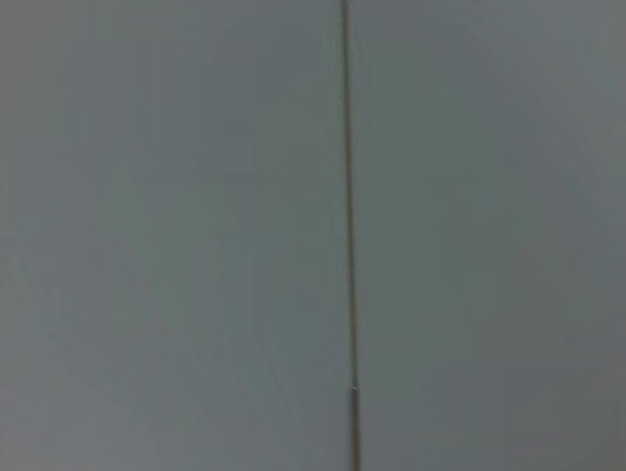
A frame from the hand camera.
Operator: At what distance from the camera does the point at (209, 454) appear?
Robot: about 21.0 inches
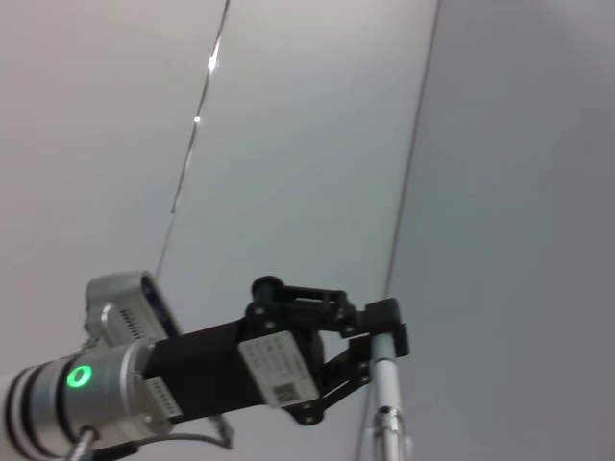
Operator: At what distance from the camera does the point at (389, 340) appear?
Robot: about 11.9 inches
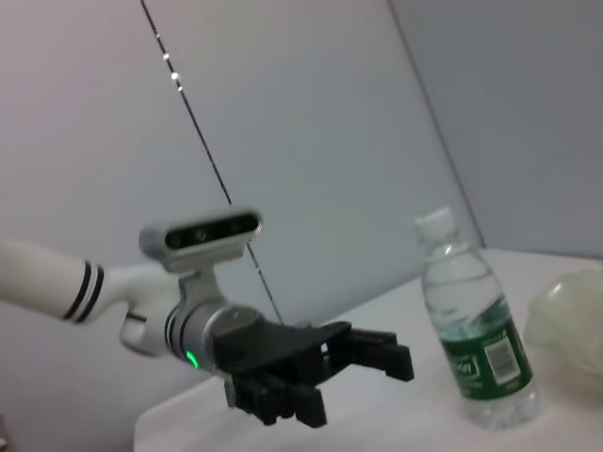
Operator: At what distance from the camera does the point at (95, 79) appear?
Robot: about 32.7 inches
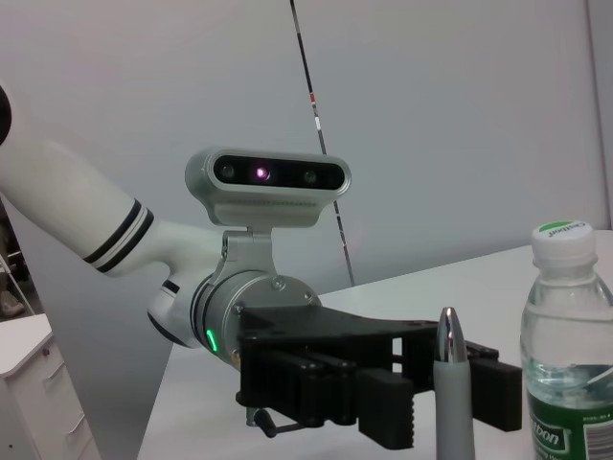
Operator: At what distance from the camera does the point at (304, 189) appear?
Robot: about 13.4 inches
